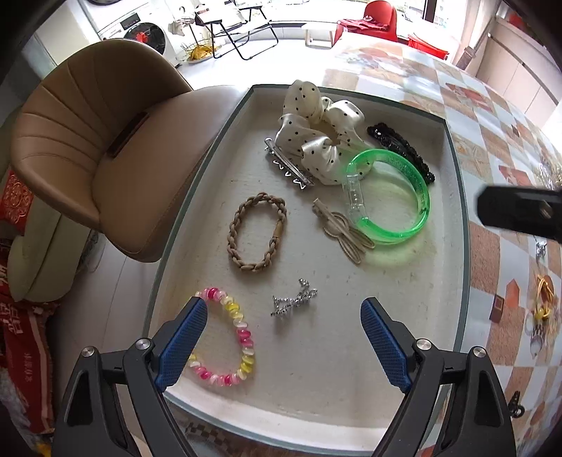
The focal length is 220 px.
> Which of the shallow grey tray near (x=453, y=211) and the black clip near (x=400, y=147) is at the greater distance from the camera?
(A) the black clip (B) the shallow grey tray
(A) the black clip
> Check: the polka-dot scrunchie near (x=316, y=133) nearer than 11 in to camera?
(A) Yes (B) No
(A) Yes
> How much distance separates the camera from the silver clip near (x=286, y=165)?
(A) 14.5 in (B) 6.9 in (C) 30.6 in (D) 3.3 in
(B) 6.9 in
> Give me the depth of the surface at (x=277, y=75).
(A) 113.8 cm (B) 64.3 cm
(A) 113.8 cm
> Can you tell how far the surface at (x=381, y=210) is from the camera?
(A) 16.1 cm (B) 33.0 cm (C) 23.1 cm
(A) 16.1 cm
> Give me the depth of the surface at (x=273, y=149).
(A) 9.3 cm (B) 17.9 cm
(B) 17.9 cm
